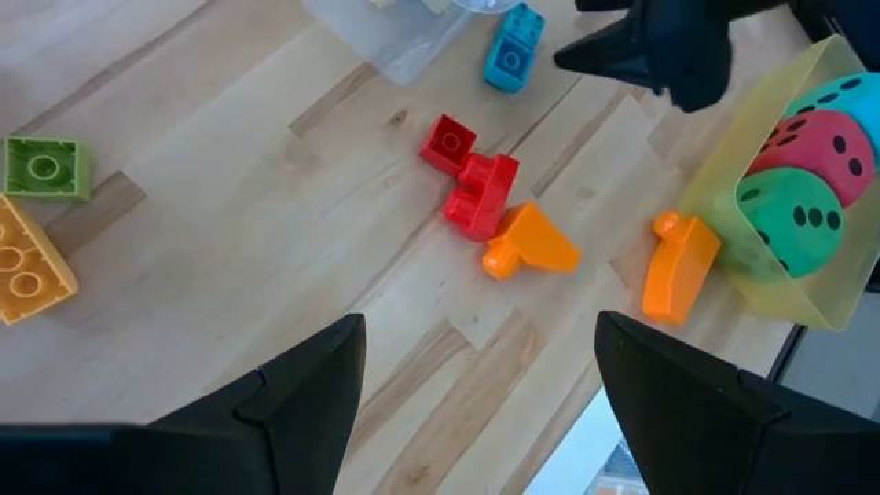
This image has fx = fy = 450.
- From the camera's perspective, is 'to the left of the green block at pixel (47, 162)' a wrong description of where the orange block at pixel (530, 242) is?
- yes
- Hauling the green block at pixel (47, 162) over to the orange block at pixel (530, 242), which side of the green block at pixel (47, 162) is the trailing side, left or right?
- left
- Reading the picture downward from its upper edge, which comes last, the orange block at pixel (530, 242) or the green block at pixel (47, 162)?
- the orange block
